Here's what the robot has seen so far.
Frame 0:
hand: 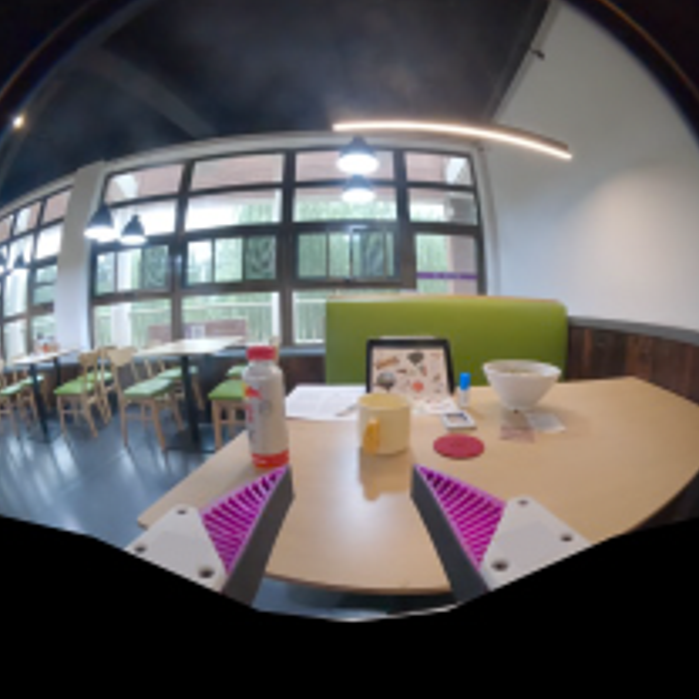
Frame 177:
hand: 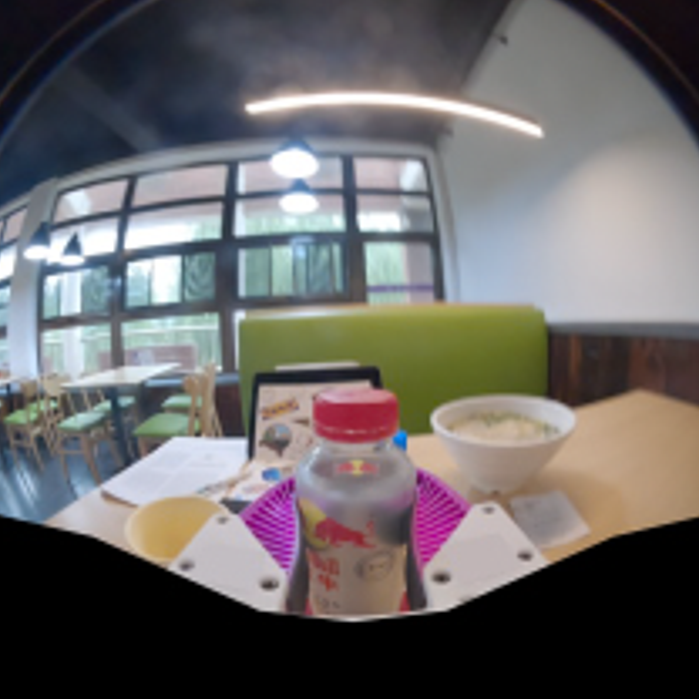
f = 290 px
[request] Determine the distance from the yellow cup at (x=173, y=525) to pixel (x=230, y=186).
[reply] Estimated: 3.37m.
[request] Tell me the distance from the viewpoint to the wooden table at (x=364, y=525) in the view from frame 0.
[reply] That's 0.29m.
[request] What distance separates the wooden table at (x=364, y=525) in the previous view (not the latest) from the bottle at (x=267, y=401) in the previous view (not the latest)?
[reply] Roughly 0.21m in a straight line.
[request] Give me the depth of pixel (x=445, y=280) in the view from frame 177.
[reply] Somewhere near 3.00m.
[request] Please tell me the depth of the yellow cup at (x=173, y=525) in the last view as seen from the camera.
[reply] About 0.18m from the camera.
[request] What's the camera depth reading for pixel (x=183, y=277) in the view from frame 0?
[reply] Looks like 2.99m.
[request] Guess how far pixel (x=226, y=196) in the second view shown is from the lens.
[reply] The camera is 2.68m from pixel (x=226, y=196) in the second view shown.
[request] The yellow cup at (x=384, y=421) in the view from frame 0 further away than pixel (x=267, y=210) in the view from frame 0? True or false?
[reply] false
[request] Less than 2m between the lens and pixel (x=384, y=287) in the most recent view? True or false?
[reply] false
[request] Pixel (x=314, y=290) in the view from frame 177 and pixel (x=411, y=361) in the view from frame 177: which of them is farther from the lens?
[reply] Pixel (x=314, y=290) in the view from frame 177 is deeper.
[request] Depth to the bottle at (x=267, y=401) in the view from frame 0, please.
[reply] About 0.39m from the camera.
